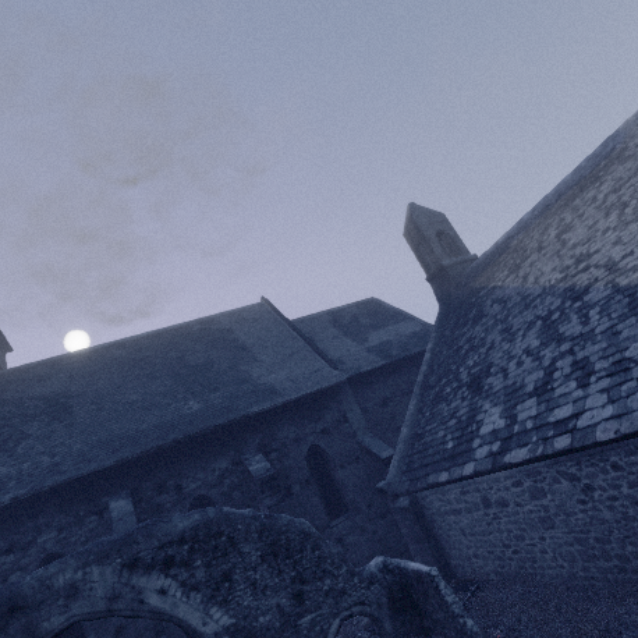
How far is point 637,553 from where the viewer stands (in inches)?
323

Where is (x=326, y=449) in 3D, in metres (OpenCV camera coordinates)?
(0.25, 4.78, 16.55)

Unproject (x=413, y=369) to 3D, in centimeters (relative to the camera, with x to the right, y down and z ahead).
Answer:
(406, 221, 1971)

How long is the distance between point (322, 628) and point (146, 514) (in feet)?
22.1

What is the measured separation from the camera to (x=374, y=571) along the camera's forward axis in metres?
10.7

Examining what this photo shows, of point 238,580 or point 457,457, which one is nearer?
point 238,580

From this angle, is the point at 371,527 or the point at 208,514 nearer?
the point at 208,514

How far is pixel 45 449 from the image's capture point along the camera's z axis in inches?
568

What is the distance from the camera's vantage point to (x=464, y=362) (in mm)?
14473

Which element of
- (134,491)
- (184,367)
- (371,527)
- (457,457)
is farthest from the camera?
(184,367)

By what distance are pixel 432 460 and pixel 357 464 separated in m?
3.94

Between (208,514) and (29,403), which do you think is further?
(29,403)

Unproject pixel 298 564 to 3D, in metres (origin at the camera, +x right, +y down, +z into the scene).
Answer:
(-0.48, 5.59, 10.28)

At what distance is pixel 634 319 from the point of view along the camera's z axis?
28.1ft

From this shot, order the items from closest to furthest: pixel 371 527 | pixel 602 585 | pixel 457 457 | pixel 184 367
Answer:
pixel 602 585 < pixel 457 457 < pixel 371 527 < pixel 184 367

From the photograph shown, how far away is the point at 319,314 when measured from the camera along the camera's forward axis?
2376 centimetres

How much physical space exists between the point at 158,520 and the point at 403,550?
9232 mm

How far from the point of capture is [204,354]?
19.3 m

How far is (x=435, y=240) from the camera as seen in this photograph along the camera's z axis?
18906mm

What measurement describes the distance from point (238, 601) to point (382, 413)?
987 centimetres

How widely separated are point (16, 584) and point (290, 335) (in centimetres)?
1348

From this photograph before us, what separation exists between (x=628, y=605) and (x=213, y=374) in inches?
558

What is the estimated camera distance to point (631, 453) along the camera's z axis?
7.80 m
